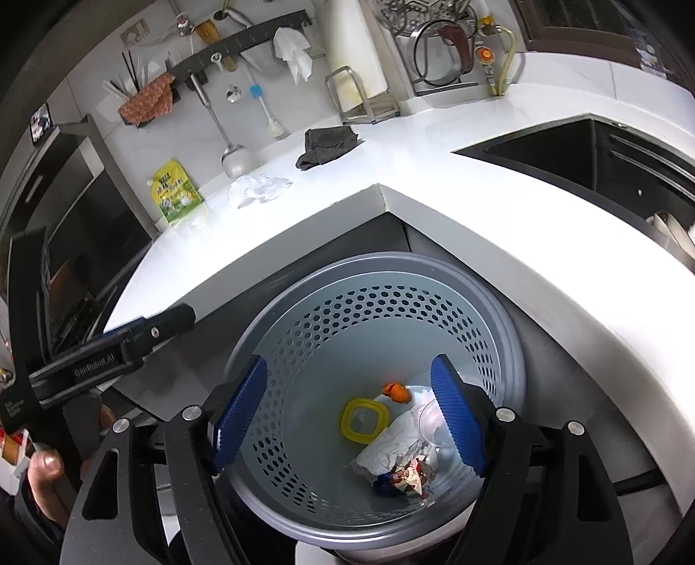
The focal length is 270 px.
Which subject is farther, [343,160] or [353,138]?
[353,138]

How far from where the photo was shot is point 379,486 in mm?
301

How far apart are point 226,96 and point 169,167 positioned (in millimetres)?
266

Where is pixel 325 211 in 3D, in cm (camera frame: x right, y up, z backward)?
(-2.3, 8.5, -25.7)

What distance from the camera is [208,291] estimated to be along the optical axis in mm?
258

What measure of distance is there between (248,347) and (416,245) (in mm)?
225

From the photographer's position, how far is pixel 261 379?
10.7 centimetres

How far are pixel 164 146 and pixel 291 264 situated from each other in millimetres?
691

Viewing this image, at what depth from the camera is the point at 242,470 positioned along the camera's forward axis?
173 millimetres

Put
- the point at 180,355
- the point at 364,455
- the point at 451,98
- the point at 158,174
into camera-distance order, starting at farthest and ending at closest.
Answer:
1. the point at 158,174
2. the point at 451,98
3. the point at 364,455
4. the point at 180,355

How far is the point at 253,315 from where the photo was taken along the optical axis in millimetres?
305

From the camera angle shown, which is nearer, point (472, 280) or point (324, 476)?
point (472, 280)

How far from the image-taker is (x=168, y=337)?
140 mm

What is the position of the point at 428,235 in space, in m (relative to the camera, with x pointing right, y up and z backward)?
(0.070, 0.054, -0.222)

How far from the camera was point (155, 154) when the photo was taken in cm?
55.6

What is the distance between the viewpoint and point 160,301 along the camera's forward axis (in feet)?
0.889

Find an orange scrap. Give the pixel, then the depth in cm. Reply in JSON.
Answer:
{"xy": [398, 391], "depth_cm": 40.9}

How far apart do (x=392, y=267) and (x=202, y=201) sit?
0.696 metres

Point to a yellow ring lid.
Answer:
(363, 420)
